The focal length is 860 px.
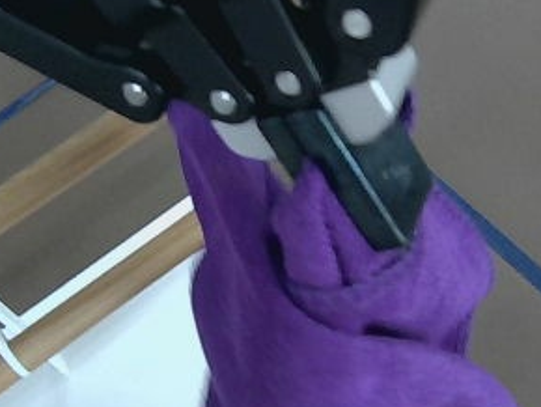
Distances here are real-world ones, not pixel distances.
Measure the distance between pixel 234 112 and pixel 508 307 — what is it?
0.289 metres

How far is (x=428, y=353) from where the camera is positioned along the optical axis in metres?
0.189

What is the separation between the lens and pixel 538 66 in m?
0.484

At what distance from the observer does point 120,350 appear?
1.450 ft

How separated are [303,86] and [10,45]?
0.193 feet

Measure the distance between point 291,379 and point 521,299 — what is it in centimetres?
25.2

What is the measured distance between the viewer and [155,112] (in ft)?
0.551

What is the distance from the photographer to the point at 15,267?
18.95 inches

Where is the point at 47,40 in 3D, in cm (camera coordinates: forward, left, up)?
(16.4, 4.1, 3.0)

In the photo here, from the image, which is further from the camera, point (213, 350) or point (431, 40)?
point (431, 40)

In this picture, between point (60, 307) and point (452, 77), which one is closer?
point (60, 307)

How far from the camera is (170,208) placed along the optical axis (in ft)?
1.581

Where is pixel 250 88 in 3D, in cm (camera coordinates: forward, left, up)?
(15.7, 0.3, 2.1)

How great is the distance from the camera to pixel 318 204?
167mm

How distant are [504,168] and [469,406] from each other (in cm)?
26.3

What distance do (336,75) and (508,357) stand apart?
0.289 metres

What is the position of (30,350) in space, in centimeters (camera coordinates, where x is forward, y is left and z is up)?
(33.2, 9.1, -5.6)

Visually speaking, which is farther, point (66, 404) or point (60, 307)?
point (66, 404)

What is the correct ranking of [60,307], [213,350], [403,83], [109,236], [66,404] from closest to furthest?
1. [403,83]
2. [213,350]
3. [60,307]
4. [66,404]
5. [109,236]

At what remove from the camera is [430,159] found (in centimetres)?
46.6

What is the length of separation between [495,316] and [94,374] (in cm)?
20.3

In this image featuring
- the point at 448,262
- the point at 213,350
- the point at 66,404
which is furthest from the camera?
the point at 66,404

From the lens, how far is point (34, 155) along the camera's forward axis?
519 millimetres
